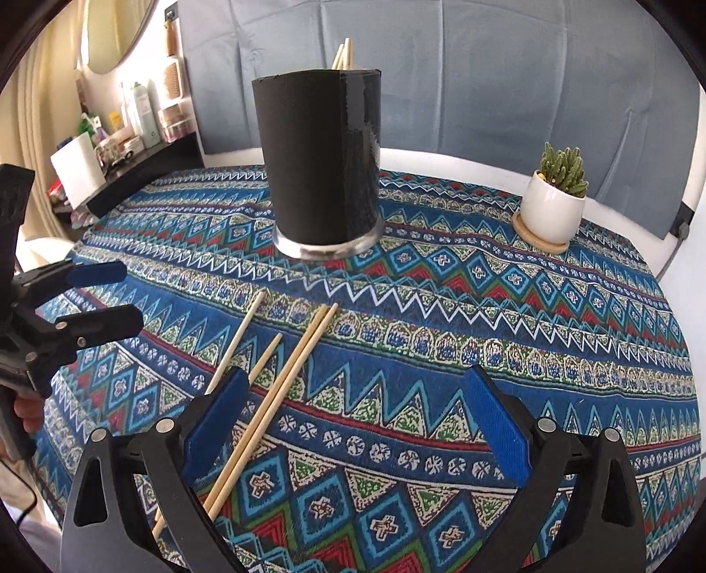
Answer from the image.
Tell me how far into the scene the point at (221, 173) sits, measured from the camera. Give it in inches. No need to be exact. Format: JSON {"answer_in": 17}
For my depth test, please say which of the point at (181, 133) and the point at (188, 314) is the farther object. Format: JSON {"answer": "point at (181, 133)"}
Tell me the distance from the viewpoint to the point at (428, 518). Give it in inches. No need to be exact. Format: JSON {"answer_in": 4}
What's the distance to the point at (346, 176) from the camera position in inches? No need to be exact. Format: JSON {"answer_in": 8}
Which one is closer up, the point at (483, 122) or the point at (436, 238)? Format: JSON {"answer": "point at (436, 238)"}
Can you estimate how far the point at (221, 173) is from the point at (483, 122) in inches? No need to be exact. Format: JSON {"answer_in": 19}
